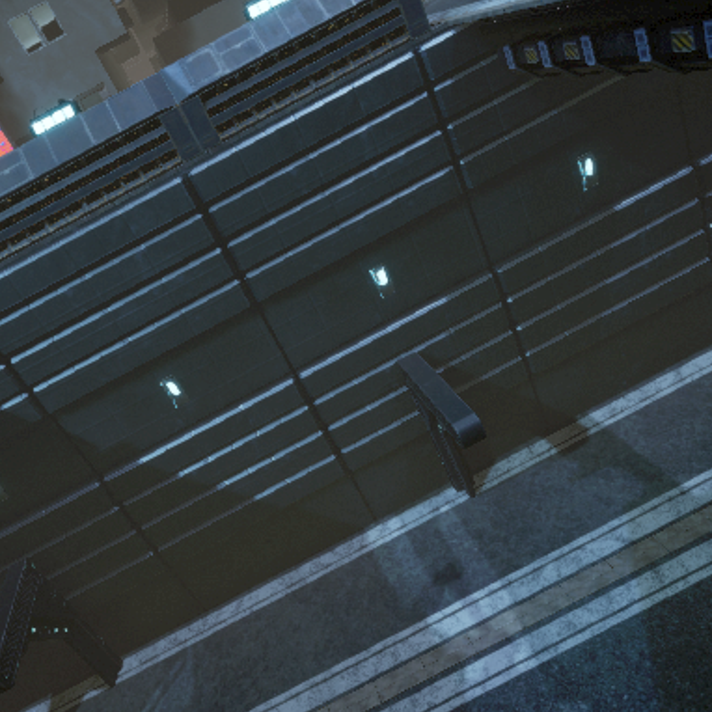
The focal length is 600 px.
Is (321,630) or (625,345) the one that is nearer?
(321,630)

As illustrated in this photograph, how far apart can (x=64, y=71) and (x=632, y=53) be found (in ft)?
67.3

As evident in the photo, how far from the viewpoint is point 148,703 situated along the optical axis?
16.7 meters

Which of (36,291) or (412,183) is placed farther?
(412,183)

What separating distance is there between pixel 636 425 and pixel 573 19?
11.8m

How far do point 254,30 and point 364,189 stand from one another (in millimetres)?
4407

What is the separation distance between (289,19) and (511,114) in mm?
5759

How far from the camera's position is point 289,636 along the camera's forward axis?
55.4ft

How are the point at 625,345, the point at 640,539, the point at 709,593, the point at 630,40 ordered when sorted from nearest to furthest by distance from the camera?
1. the point at 630,40
2. the point at 709,593
3. the point at 640,539
4. the point at 625,345

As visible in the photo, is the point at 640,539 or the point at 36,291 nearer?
the point at 36,291

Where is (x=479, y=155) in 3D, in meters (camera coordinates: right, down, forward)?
(2.95, -4.96, 14.91)

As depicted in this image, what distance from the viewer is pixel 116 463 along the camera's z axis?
1560cm

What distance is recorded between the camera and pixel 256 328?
15233mm

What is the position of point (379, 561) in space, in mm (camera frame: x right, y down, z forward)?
(534, 5867, 17835)

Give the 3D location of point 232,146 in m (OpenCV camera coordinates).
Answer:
(-2.93, -4.92, 13.39)

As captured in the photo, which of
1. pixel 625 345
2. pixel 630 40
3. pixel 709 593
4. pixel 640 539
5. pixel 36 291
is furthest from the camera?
pixel 625 345

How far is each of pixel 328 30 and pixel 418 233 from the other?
531cm

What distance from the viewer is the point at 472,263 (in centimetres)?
1634

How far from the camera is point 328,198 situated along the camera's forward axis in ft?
46.5

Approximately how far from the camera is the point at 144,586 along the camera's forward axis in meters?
17.5

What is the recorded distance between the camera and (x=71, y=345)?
45.0ft

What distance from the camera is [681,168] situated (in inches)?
670

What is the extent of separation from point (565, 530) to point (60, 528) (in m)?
13.4
